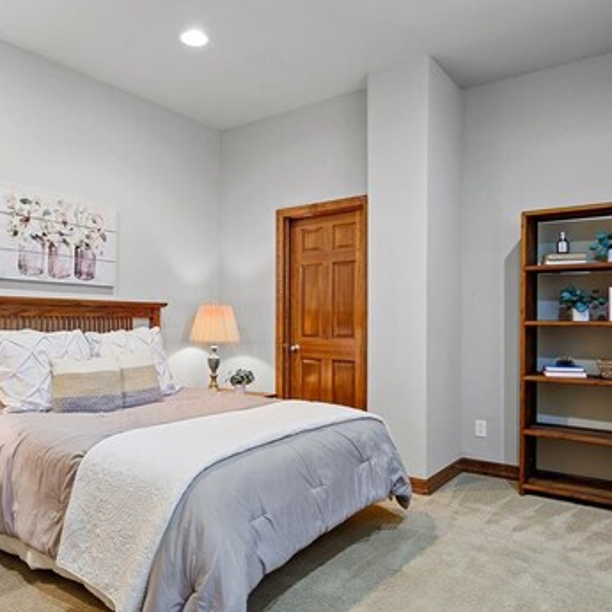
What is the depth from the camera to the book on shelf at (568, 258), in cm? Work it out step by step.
Edges: (542, 259), (588, 257)
True size across the line of sight: about 29.3 cm
Size in the image = sqrt((588 - 542)^2 + (259 - 257)^2) = 46 px
Focal length: about 560 px
Distance from the camera = focal length * true size / size in the image = 560 * 29.3 / 46 = 356.7 cm
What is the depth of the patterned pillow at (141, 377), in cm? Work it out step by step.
Edges: (141, 353), (141, 405)
True size across the line of sight: about 31.2 cm
Size in the image = 405 - 353 = 52 px
Distance from the camera = focal length * true size / size in the image = 560 * 31.2 / 52 = 336.0 cm
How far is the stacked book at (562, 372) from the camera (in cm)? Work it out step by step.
Edges: (542, 372), (587, 372)
True size across the line of sight: about 28.8 cm
Size in the image = 587 - 542 = 45 px
Distance from the camera = focal length * true size / size in the image = 560 * 28.8 / 45 = 358.4 cm
